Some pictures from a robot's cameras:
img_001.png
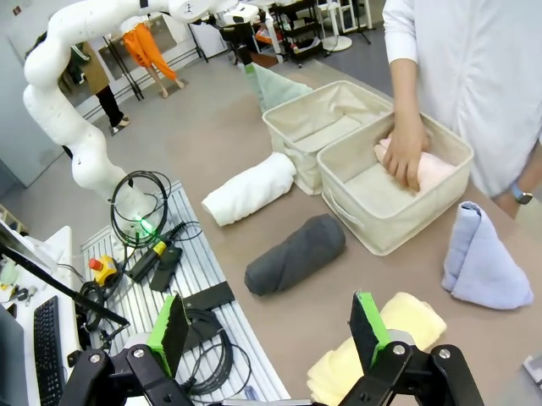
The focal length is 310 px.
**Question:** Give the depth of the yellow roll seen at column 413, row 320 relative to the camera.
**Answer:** approx. 43.7 centimeters

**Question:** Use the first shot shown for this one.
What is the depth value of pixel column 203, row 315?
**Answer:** approx. 76.5 centimeters

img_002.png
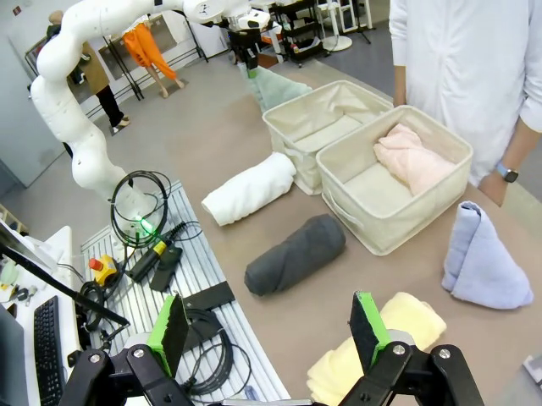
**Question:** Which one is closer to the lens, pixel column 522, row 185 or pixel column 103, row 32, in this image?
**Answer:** pixel column 103, row 32

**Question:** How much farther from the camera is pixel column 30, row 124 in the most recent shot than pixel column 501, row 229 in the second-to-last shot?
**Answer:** 264.1 centimeters

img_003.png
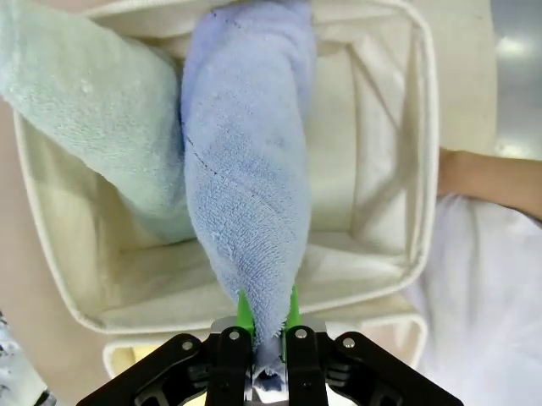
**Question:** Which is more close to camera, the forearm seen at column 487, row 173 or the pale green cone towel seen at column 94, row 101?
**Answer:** the pale green cone towel

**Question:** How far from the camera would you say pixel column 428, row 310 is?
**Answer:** approx. 27.7 centimeters

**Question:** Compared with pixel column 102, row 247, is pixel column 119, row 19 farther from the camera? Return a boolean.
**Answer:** false

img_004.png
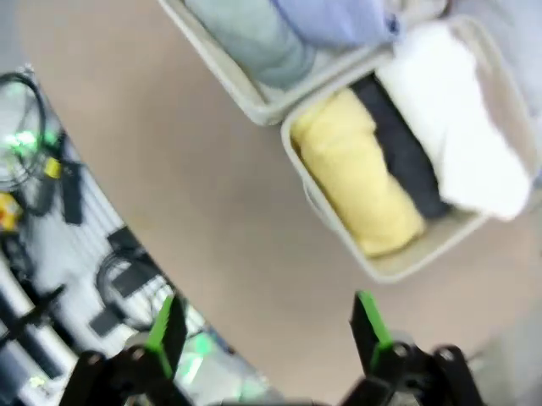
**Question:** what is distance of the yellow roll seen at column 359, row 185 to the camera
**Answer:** approx. 33.2 centimeters

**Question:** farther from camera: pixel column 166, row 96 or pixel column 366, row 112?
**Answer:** pixel column 166, row 96

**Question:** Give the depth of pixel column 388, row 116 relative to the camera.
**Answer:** approx. 33.1 centimeters

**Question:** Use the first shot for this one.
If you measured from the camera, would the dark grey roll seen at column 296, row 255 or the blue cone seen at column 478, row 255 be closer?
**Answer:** the blue cone

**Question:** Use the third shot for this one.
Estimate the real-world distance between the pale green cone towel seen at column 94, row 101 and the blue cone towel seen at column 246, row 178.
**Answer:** approx. 9.0 centimeters

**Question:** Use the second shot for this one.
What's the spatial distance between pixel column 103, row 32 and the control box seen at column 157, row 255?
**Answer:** approx. 67.6 centimeters

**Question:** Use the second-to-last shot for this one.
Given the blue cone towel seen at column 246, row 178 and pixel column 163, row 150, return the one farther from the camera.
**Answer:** pixel column 163, row 150

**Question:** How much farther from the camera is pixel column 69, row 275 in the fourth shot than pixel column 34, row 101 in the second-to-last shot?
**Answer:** 57.8 centimeters

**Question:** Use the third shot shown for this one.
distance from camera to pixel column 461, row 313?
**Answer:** approx. 24.9 centimeters

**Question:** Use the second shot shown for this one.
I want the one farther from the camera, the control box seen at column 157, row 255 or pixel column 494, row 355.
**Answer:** the control box seen at column 157, row 255

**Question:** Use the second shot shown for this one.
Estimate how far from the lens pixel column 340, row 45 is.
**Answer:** approx. 305.2 centimeters

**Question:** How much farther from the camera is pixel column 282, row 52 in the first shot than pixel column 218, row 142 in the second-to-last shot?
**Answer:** 293.4 centimeters

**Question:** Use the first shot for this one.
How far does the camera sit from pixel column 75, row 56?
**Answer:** approx. 250.2 centimeters

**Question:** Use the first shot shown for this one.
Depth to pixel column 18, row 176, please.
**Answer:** approx. 336.6 centimeters

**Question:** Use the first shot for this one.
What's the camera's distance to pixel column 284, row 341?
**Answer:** approx. 54.3 centimeters

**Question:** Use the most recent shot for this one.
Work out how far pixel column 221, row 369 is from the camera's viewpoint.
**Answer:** approx. 66.7 centimeters

